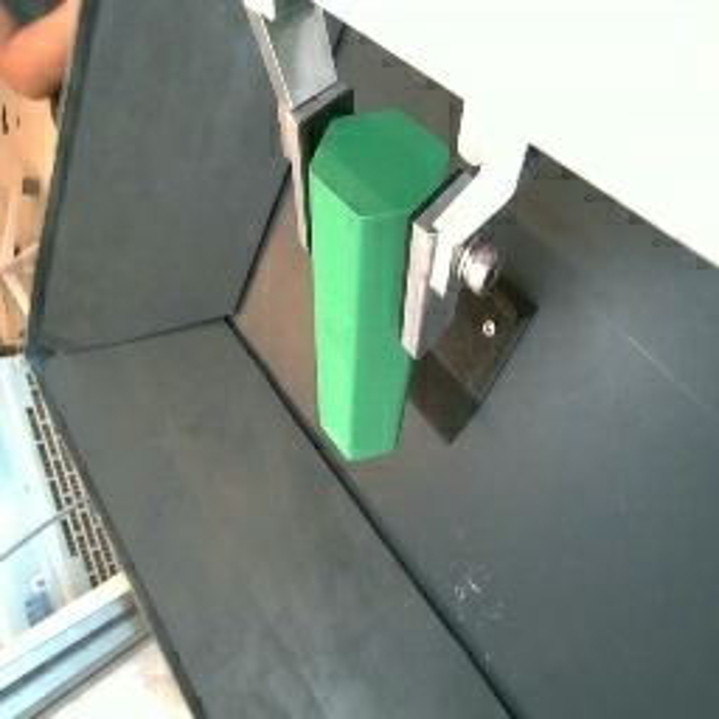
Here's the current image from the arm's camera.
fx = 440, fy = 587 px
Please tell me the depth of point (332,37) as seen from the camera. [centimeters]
approx. 42 centimeters
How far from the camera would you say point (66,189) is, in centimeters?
approx. 46 centimeters
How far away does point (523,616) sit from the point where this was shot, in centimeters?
approx. 38 centimeters
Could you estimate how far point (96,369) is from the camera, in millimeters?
approx. 525 millimeters
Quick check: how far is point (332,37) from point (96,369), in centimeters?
approx. 39 centimeters
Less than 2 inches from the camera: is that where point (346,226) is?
nope
